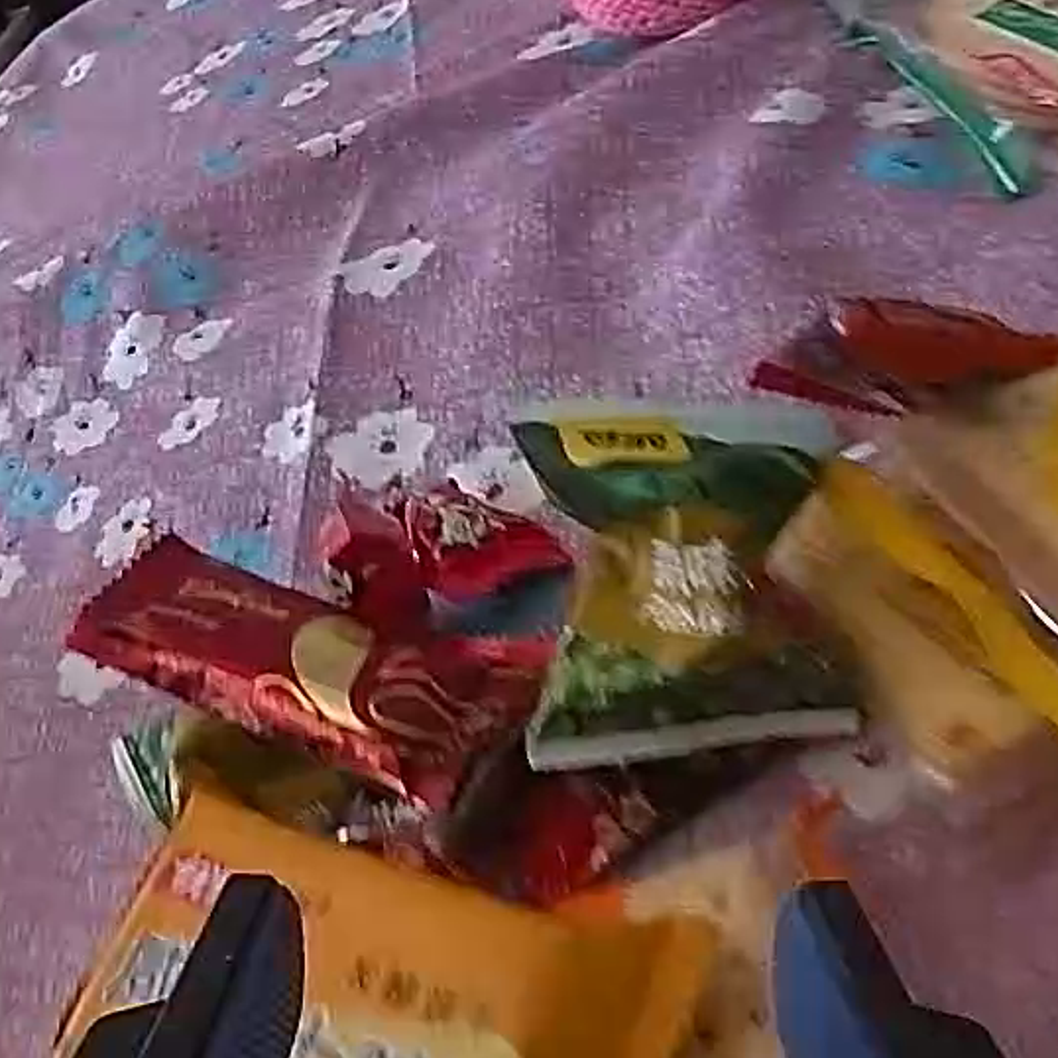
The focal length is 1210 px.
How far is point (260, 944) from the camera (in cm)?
10.6
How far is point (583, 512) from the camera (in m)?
0.19
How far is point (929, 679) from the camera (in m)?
0.18
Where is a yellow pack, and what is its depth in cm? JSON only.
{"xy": [476, 1057], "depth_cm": 14.7}
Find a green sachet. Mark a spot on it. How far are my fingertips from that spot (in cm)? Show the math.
Where the fingertips would meet: pixel (537, 926), depth ≈ 12.9 cm
Green sachet: pixel (685, 647), depth ≈ 17.4 cm
Forward = object depth − fingertip depth = 17.4 − 12.9 = 4.5 cm
Right of the fingertips ≈ 2.2 cm
Down from the fingertips ≈ -2.9 cm
Straight-line distance = √(forward² + right² + down²) = √(4.5² + 2.2² + (-2.9)²) = 5.8 cm
